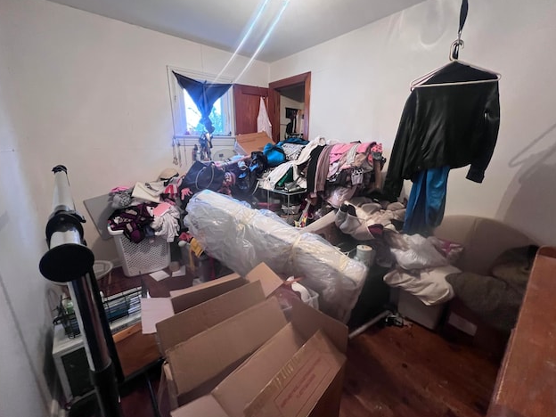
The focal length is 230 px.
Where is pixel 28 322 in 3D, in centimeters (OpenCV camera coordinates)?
(-113, 52, 105)

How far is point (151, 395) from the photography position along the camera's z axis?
114 centimetres

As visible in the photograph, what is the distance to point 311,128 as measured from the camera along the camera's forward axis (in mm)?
3151

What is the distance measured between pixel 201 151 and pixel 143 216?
1263 millimetres

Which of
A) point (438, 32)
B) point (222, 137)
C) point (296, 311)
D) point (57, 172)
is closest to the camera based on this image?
point (57, 172)

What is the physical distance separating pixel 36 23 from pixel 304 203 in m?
2.89

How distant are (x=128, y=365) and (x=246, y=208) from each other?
1.10 meters

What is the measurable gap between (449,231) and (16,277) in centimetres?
276

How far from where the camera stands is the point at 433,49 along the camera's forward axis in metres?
1.96

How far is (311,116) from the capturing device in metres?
3.10

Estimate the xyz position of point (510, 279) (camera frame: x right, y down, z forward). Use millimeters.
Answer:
(1402, 428, 1393)

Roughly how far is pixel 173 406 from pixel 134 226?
70.9 inches

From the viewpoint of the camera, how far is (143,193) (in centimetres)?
251

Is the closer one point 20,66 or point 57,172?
point 57,172

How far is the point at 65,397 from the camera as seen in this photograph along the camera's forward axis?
1191 millimetres

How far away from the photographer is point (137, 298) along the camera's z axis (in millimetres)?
1477

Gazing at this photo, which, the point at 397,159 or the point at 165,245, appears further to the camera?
the point at 165,245

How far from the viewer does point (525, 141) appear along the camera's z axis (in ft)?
5.26

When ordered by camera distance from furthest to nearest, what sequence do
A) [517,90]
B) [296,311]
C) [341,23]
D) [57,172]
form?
[341,23] → [517,90] → [296,311] → [57,172]

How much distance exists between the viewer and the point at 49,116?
218 cm

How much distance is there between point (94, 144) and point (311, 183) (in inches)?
89.7

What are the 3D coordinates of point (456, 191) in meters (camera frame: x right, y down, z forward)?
(1.50, -0.15, 1.94)

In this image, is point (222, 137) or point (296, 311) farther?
point (222, 137)
